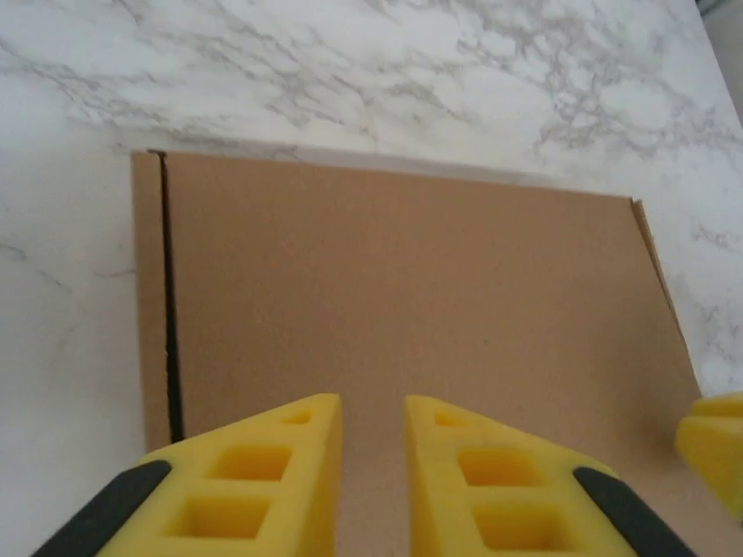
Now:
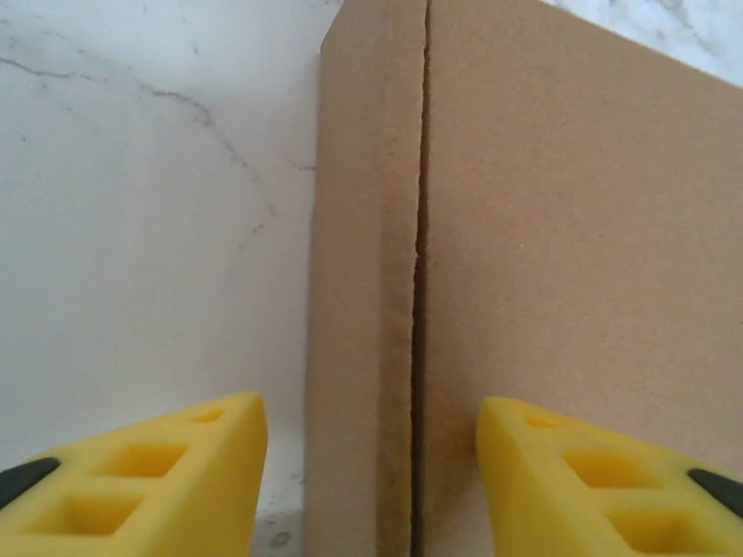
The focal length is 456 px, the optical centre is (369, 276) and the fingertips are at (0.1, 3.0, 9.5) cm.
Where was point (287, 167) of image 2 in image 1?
[98, 277]
